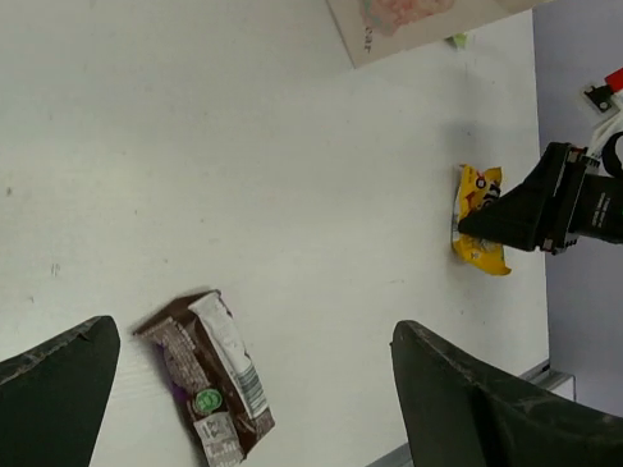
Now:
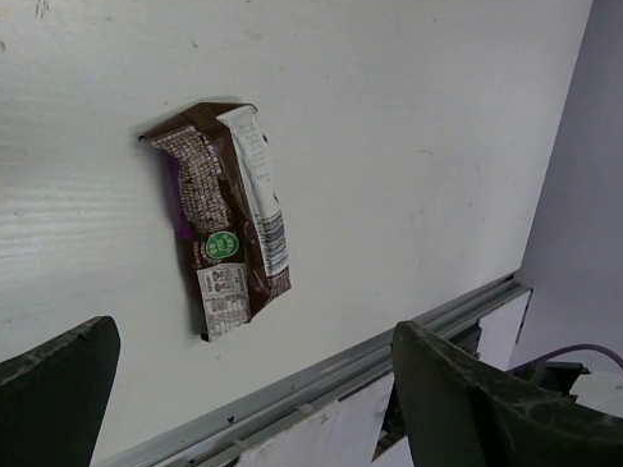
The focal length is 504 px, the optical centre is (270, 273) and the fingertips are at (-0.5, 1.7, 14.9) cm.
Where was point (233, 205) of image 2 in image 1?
[209, 369]
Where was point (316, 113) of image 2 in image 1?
[277, 279]
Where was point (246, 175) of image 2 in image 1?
[216, 345]
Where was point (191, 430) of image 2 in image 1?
out of view
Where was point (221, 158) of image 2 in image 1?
[195, 336]
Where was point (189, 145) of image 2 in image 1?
[168, 332]
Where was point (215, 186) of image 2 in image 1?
[192, 358]
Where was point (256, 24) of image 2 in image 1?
[212, 233]
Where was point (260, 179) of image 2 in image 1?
[228, 345]
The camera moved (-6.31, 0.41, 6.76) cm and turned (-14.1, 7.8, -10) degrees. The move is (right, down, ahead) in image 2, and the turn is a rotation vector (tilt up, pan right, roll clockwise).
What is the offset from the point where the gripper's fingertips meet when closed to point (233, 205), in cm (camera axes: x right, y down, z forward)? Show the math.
Match in image 1: (209, 369)
Lens distortion: small
Corrected for the turn = (209, 369) rotated by (14.1, -7.8, 10) degrees = (134, 227)
Shift in x = 134 - 233 = -99 px
Pixels from centre = 134 - 270 = -136 px
Depth = (focal length * move right - pixels from centre * move ahead) / shift = (504 * (-6.31) - (-136) * 6.76) / (-99) = (-3180.24 - (-919.36)) / (-99) = -2260.88 / (-99) = 22.8 cm
Right of the camera = (x - centre x) * depth / focal length = (233 - 270) * 22.8 / 504 = -1.7 cm
Down from the camera = (y - centre y) * depth / focal length = (205 - 273) * 22.8 / 504 = -3.1 cm
Offset = (right, down, depth) - fingertips = (-1.7, -3.1, 22.8) - (-0.5, 1.7, 14.9) = (-1.2, -4.8, 7.9) cm
If I closed now, would that point be between the fingertips? no
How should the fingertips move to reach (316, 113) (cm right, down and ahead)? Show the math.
Match in image 1: (277, 279)
Lens distortion: small
Corrected for the turn = (277, 279) rotated by (14.1, -7.8, 10) degrees = (217, 148)
Shift in x = 217 - 316 = -99 px
Pixels from centre = 217 - 270 = -53 px
Depth = (focal length * move right - pixels from centre * move ahead) / shift = (504 * (-6.31) - (-53) * 6.76) / (-99) = (-3180.24 - (-358.28)) / (-99) = -2821.96 / (-99) = 28.5 cm
Right of the camera = (x - centre x) * depth / focal length = (316 - 270) * 28.5 / 504 = 2.6 cm
Down from the camera = (y - centre y) * depth / focal length = (113 - 273) * 28.5 / 504 = -9.0 cm
Offset = (right, down, depth) - fingertips = (2.6, -9.0, 28.5) - (-0.5, 1.7, 14.9) = (3.1, -10.7, 13.6) cm
If I closed now, would that point be between the fingertips? no
